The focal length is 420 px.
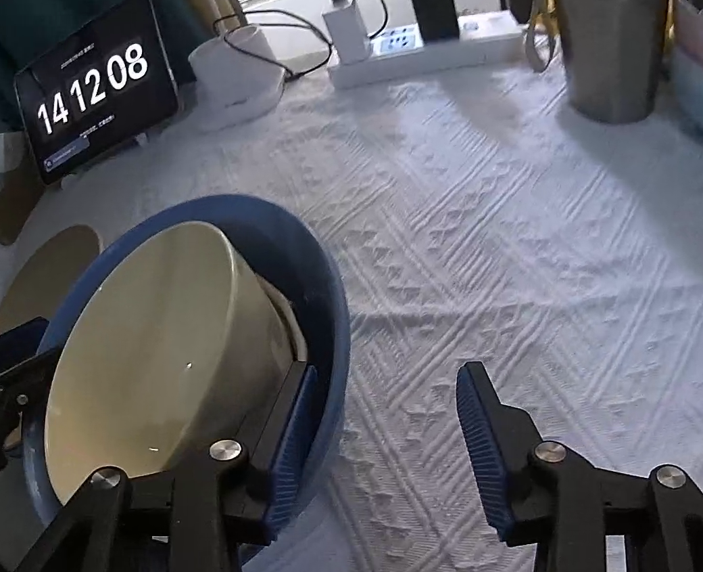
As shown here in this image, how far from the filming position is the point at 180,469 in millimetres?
73

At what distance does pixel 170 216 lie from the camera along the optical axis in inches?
7.27

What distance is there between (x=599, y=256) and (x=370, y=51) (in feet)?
0.915

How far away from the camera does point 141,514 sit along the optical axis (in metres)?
0.067

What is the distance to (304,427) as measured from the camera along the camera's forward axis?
0.098 m

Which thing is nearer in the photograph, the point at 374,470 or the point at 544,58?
the point at 374,470

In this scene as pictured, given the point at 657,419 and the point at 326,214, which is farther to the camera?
the point at 326,214

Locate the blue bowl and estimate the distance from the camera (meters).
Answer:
(324, 281), 0.136 meters

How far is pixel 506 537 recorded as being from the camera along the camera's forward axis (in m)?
0.064

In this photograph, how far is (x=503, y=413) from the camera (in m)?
0.088

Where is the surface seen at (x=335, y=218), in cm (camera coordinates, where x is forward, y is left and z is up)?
(26.6, 1.0, 4.3)

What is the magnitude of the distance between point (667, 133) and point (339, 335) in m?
0.271

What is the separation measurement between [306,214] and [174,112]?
0.900ft

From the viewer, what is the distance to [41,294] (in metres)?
0.306

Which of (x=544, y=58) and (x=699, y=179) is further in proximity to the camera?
(x=544, y=58)

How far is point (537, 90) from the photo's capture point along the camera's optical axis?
0.925 feet

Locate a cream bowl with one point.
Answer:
[149,362]

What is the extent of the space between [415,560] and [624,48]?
301 mm

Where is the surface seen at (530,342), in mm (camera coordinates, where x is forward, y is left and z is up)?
(179, -83, -27)
